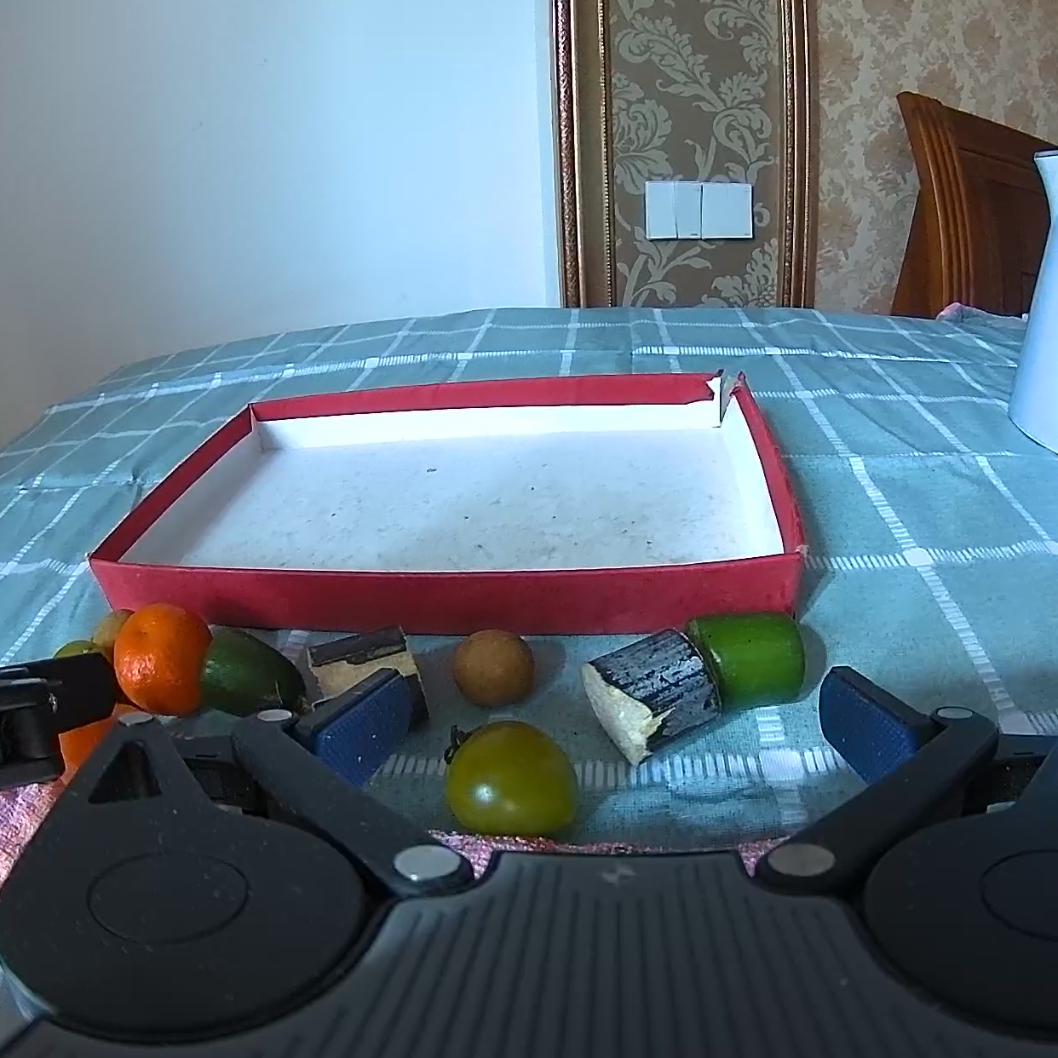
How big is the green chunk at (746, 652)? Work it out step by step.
Physical size ≈ 3.0 cm
Endpoints: (740, 614), (755, 706)
Apparent size = sqrt((755 - 740)^2 + (706 - 614)^2) = 93 px
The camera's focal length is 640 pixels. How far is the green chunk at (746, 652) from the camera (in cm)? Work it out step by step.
Depth = focal length * physical size / apparent size = 640 * 3.0 / 93 = 20.6 cm
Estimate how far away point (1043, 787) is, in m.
0.062
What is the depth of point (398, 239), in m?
0.851
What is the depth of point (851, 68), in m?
0.850
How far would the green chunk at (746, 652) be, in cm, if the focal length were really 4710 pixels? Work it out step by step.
Depth = focal length * physical size / apparent size = 4710 * 3.0 / 93 = 151.9 cm
